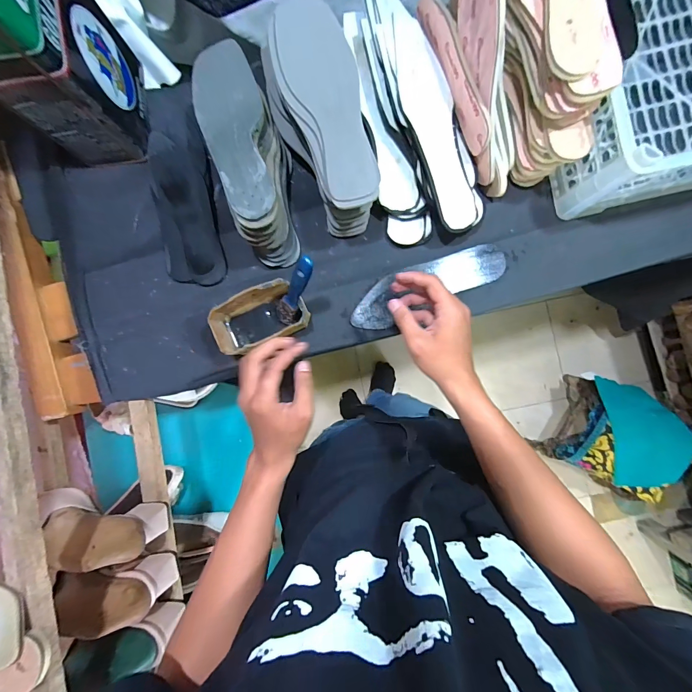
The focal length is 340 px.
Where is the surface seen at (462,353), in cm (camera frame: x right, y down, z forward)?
(13.1, 0.9, 37.9)

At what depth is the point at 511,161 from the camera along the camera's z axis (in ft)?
1.557

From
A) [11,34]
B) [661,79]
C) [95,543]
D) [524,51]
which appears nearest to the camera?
[11,34]

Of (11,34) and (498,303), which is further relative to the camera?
(498,303)

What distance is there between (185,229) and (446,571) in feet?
1.796

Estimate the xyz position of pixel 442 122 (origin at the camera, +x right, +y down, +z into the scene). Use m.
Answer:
(0.130, -0.302, 0.457)

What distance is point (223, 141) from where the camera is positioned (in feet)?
1.400

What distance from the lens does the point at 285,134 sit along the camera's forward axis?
0.506 meters

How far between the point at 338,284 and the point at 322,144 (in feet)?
0.607

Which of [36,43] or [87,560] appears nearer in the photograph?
[36,43]

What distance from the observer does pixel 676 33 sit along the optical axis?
50.2 centimetres

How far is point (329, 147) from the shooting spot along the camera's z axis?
1.374 feet

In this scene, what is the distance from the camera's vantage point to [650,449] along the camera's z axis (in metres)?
0.996

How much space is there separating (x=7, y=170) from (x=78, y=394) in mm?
357

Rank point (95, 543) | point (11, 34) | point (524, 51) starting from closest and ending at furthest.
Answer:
point (11, 34) < point (524, 51) < point (95, 543)

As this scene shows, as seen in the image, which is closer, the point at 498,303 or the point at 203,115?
the point at 203,115

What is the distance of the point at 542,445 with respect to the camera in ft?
3.857

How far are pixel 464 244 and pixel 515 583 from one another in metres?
0.430

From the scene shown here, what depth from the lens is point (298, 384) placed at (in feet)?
1.279

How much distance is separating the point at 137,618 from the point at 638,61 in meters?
1.077

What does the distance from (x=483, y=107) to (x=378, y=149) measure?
0.469 feet

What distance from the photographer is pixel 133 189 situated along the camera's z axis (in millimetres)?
533

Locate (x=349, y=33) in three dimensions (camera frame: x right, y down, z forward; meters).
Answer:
(0.004, -0.444, 0.480)
